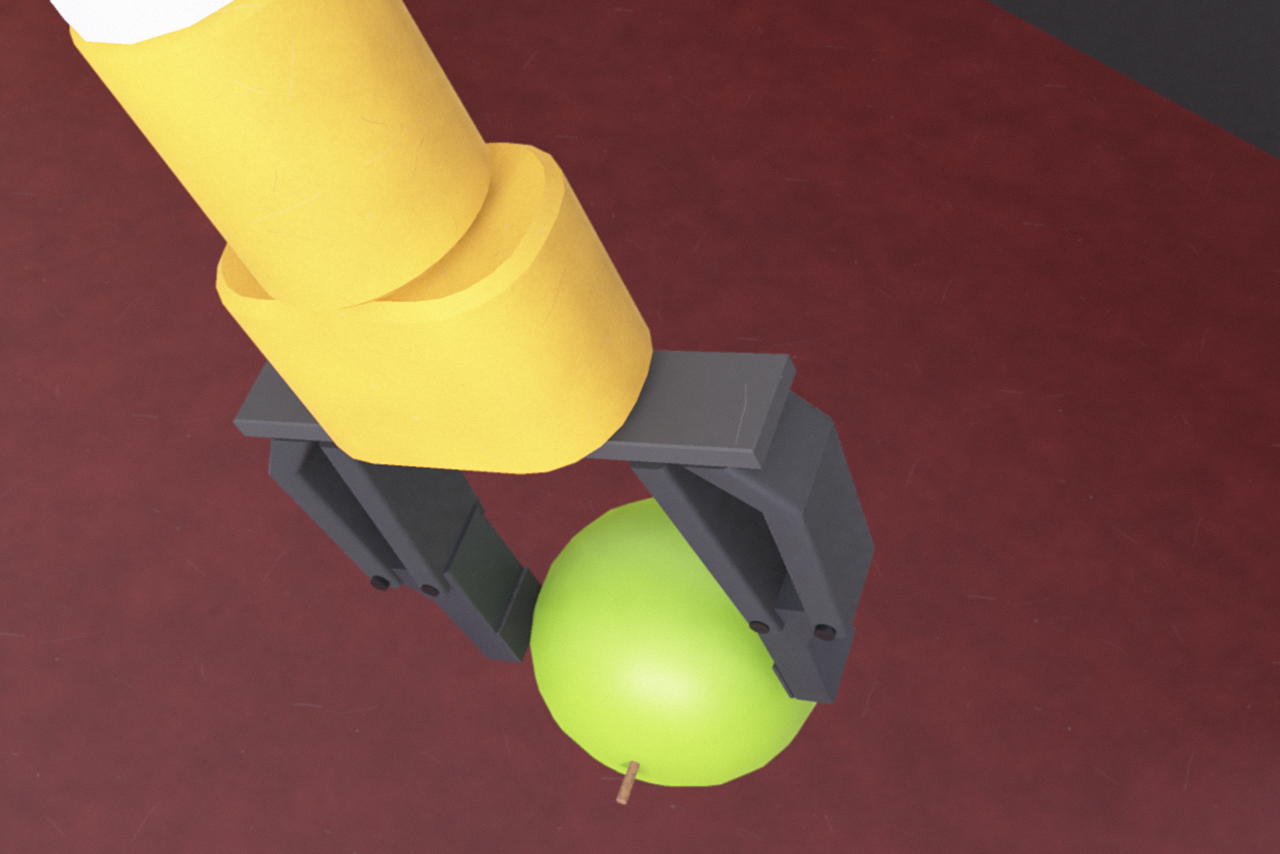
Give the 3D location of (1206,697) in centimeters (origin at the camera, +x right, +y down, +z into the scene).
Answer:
(51.1, 24.4, 156.9)

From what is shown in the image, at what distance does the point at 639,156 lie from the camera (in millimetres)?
2072

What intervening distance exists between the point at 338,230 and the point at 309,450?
105 millimetres

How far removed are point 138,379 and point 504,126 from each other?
566mm

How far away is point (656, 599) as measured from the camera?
40.1 cm

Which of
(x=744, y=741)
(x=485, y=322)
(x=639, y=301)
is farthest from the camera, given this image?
(x=639, y=301)

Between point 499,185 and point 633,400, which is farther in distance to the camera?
point 633,400

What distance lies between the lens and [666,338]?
6.102ft

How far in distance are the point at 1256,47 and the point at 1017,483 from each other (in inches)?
27.50

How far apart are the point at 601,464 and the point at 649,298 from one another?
0.821 feet

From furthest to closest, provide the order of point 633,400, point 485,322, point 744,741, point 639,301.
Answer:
point 639,301 → point 744,741 → point 633,400 → point 485,322

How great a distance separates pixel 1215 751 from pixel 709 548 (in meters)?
1.303

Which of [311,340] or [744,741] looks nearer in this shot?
[311,340]

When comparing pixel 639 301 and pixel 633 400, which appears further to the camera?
pixel 639 301

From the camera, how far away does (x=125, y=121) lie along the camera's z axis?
81.81 inches

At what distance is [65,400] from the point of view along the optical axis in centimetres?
176.3

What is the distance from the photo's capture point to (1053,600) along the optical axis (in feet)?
5.374

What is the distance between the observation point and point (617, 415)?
1.082 feet

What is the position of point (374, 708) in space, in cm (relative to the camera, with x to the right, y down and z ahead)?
(-23.3, 24.7, 152.6)

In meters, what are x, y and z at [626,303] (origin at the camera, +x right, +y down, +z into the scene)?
(-0.003, -0.023, 0.331)

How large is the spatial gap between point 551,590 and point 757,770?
1.114 m

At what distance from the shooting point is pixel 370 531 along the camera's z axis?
1.352 ft

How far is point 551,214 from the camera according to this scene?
30.5 cm
